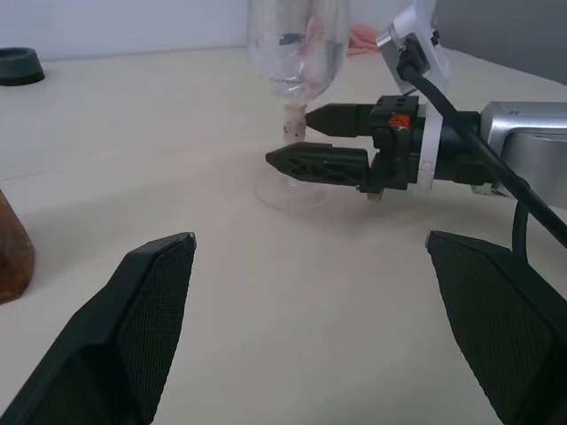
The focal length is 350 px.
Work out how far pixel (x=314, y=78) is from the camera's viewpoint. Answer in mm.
229 mm
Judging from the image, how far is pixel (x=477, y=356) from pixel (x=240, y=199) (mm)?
233 mm
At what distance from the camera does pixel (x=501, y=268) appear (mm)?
72 mm
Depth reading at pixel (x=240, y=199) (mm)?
292 mm
